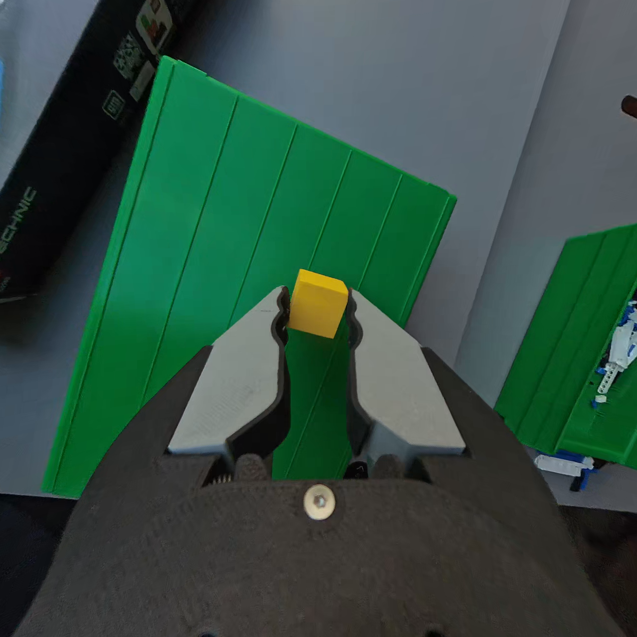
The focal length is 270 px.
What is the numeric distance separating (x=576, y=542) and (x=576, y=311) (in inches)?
78.30

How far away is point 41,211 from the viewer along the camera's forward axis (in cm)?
19.4

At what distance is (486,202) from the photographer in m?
0.28

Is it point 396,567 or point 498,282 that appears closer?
point 396,567

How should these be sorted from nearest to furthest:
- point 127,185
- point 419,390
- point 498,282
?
point 419,390 → point 127,185 → point 498,282

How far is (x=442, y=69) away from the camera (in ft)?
0.83

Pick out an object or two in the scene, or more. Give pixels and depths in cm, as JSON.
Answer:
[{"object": "green tray", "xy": [206, 275], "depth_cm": 15.9}]

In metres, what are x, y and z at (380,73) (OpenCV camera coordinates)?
(0.057, -0.227, 0.248)

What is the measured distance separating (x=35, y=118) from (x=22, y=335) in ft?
0.61

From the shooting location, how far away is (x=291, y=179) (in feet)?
0.52

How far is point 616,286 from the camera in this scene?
0.961 ft

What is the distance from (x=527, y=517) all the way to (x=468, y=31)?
1.253 feet

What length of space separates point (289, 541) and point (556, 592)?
0.04 m

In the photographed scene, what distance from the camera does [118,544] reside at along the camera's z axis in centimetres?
4.7

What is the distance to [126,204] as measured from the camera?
148mm

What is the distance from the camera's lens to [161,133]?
145 millimetres

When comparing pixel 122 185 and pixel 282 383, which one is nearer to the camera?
pixel 282 383

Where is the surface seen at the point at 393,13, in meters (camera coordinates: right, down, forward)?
(0.068, -0.276, 0.242)
